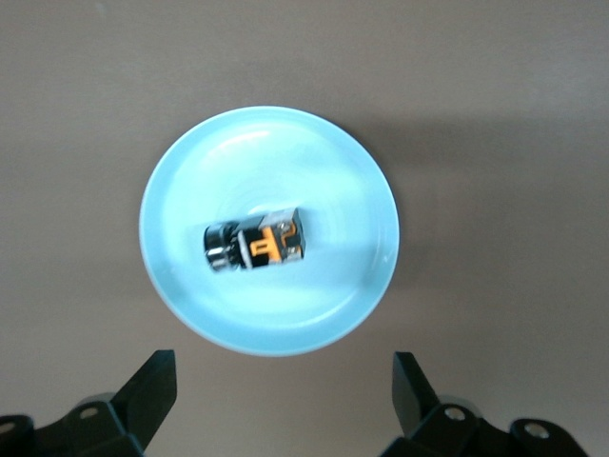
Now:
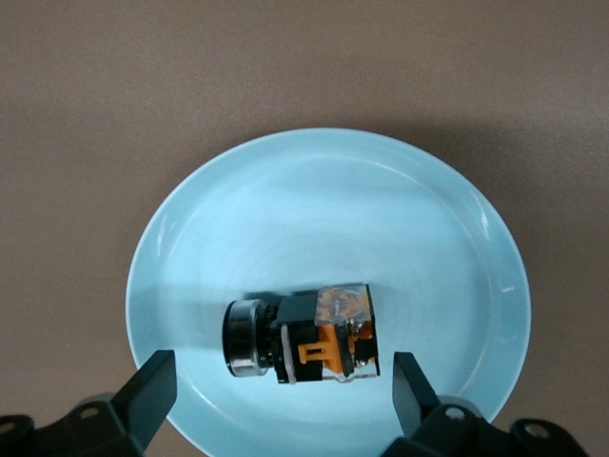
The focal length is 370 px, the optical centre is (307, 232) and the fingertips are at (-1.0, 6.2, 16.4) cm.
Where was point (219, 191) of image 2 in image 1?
[195, 154]
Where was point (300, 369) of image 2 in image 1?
[254, 260]
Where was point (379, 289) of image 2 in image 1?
[305, 211]
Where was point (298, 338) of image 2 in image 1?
[250, 238]
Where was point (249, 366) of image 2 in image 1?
[223, 264]
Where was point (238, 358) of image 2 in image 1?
[216, 259]
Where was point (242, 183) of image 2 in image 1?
[210, 147]
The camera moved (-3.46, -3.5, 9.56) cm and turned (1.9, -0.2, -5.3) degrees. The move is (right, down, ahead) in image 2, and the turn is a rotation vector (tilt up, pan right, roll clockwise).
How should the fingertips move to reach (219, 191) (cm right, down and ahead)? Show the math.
In image 1: (195, 154)
Lens distortion: small
With the camera's turn undone = (195, 154) rotated by (-1.9, 0.2, 5.3) degrees = (204, 157)
Parallax in y = 157 − 191 = -34 px
Pixels from centre = 157 − 232 = -75 px
Depth = (focal length × move down − pixels from centre × move ahead) / parallax = (370 × (-3.5) − (-75) × 9.56) / (-34) = (-1295 − (-717)) / (-34) = -578 / (-34) = 17.0 cm
Right of the camera = (x − centre x) × depth / focal length = (219 − 307) × 17.0 / 370 = -4.0 cm
Down from the camera = (y − centre y) × depth / focal length = (191 − 232) × 17.0 / 370 = -1.9 cm
Offset = (right, down, depth) − fingertips = (-4.0, -1.9, 17.0) − (-1.0, 6.2, 16.4) = (-3.0, -8.1, 0.6) cm
Is that point where the fingertips would close? no
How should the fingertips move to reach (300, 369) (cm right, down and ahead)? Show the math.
In image 1: (254, 260)
Lens distortion: small
With the camera's turn undone = (254, 260) rotated by (-1.9, 0.2, 5.3) degrees = (252, 267)
Parallax in y = 267 − 369 = -102 px
Pixels from centre = 267 − 232 = 35 px
Depth = (focal length × move down − pixels from centre × move ahead) / parallax = (370 × (-3.5) − 35 × 9.56) / (-102) = (-1295 − 334.6) / (-102) = -1629.6 / (-102) = 16.0 cm
Right of the camera = (x − centre x) × depth / focal length = (300 − 307) × 16.0 / 370 = -0.3 cm
Down from the camera = (y − centre y) × depth / focal length = (369 − 232) × 16.0 / 370 = 5.9 cm
Offset = (right, down, depth) − fingertips = (-0.3, 5.9, 16.0) − (-1.0, 6.2, 16.4) = (0.7, -0.3, -0.4) cm
Is that point where the fingertips would close? yes
